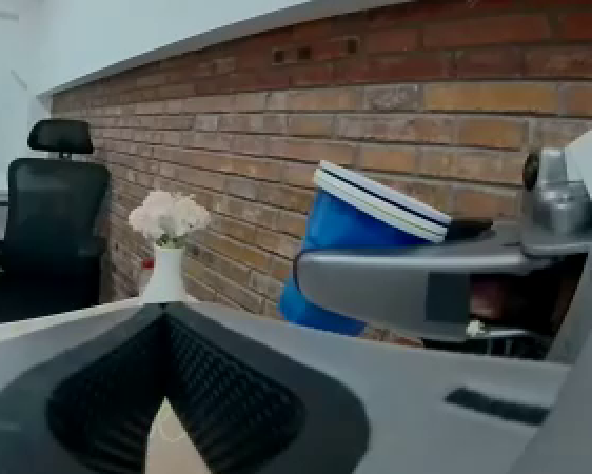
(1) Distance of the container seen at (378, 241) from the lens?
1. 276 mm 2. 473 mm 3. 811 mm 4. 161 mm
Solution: 4.
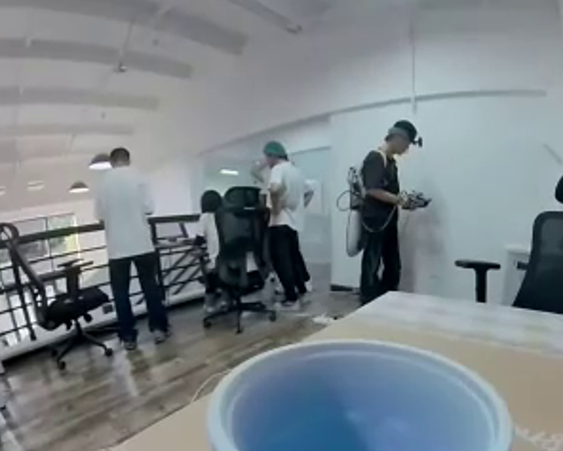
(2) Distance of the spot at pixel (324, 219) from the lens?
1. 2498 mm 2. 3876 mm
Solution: 2.
